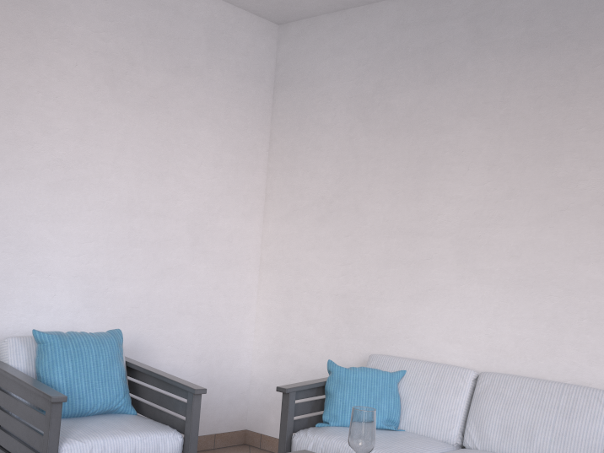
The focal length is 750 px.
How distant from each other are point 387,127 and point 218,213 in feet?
3.95

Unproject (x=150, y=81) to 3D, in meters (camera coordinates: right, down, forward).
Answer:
(-0.90, -0.86, 4.39)

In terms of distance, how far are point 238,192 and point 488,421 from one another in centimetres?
219

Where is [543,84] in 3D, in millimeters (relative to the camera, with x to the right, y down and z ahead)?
(1248, -733, 3955)

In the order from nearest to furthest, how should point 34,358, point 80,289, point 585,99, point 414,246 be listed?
1. point 34,358
2. point 585,99
3. point 80,289
4. point 414,246

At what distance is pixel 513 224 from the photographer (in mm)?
3983

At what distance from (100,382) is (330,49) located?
2.61 m

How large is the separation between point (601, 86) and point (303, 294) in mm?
2142

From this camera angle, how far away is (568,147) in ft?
12.6

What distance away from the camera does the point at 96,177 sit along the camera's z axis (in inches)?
162

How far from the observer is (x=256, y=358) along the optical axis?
506 centimetres

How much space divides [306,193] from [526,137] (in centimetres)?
150

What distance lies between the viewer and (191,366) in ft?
15.3

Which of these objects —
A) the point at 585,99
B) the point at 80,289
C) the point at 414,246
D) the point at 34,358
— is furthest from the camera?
the point at 414,246

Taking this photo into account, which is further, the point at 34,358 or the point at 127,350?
the point at 127,350

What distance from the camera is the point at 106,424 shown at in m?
3.39

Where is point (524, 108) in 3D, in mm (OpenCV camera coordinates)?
(1166, -621, 4011)

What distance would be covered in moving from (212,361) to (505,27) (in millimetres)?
2662

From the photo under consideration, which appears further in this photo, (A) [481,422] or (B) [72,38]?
(B) [72,38]

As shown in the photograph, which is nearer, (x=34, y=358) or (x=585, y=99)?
(x=34, y=358)

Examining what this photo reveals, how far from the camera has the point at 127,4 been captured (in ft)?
14.0

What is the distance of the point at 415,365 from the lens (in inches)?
159

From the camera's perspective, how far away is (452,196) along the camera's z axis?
13.9 ft
